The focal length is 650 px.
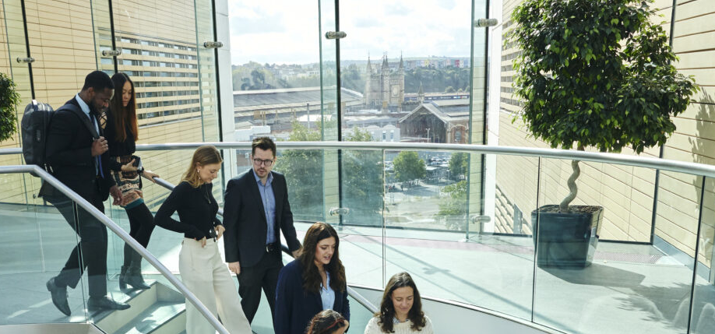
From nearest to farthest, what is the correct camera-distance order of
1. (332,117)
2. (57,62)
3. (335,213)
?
(335,213) < (332,117) < (57,62)

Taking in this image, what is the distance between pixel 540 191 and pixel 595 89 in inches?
47.4

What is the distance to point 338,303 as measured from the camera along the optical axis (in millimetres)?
4104

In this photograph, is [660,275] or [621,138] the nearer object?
[660,275]

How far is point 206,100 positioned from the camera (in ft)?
28.5

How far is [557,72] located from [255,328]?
10.3ft

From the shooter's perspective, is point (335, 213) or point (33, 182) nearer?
point (33, 182)

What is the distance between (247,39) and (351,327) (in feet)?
15.5

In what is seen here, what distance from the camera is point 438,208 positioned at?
533cm

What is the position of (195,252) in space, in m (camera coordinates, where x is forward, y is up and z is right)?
(4.27, -0.58, -1.10)

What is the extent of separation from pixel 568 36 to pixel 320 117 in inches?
133

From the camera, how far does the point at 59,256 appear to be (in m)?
4.29

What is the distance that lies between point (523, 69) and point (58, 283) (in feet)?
13.4

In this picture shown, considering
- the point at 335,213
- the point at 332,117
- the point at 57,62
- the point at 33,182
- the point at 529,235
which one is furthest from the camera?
the point at 57,62

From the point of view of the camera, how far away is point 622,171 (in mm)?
4357

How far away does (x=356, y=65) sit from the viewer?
7860 mm

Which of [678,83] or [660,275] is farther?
[678,83]

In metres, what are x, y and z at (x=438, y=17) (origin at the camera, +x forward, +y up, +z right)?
(7.66, 1.67, 0.88)

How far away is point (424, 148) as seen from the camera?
537cm

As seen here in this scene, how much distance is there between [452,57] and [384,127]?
1079 mm

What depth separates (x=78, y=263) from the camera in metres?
4.35

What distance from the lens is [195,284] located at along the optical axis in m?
4.30

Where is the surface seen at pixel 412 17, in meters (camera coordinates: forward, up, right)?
(7.76, 1.71, 0.60)
